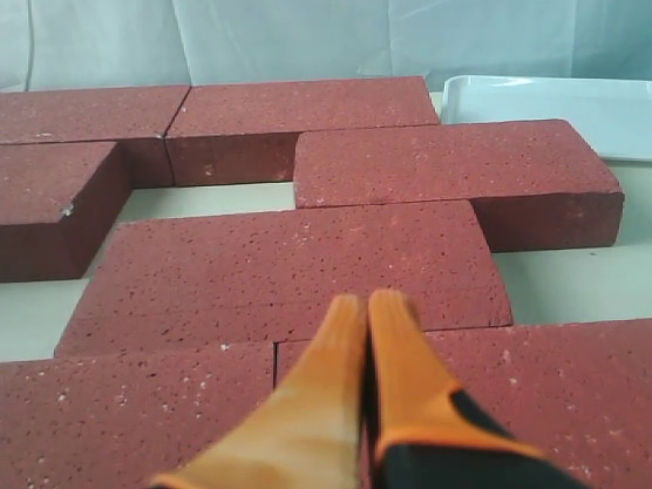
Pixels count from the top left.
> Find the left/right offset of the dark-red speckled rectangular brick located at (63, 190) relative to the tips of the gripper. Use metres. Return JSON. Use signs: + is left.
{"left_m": 0.222}
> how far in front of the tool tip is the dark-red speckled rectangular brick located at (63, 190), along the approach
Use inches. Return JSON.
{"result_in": 11.7}
